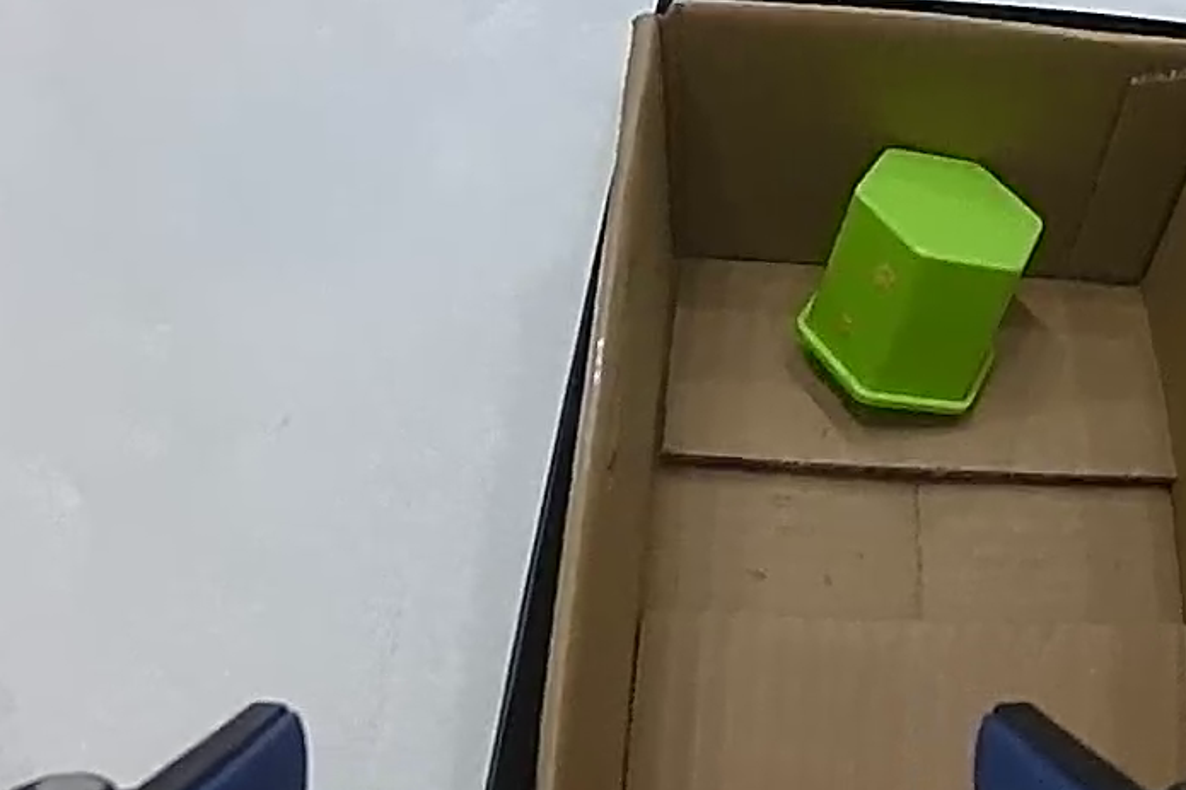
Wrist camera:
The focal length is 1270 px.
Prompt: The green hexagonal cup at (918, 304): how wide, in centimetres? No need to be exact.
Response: approx. 5 centimetres

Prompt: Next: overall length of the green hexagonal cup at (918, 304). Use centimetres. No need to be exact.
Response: approx. 7 centimetres

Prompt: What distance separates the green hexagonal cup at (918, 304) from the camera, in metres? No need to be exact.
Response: approx. 0.30 metres

